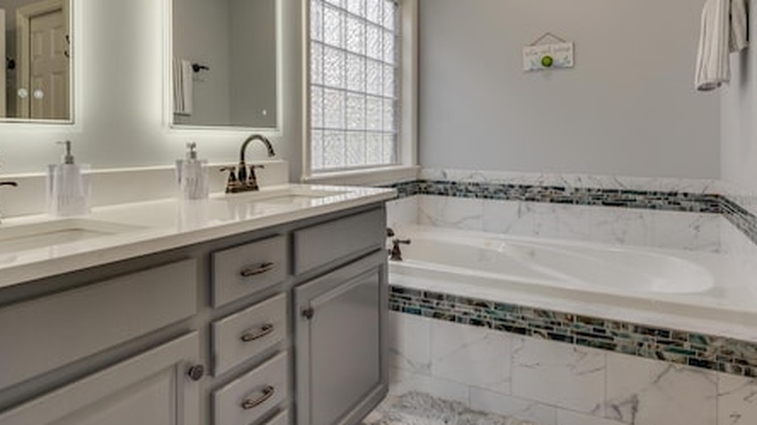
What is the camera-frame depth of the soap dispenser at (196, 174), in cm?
169.8
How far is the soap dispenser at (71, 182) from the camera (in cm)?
133.3
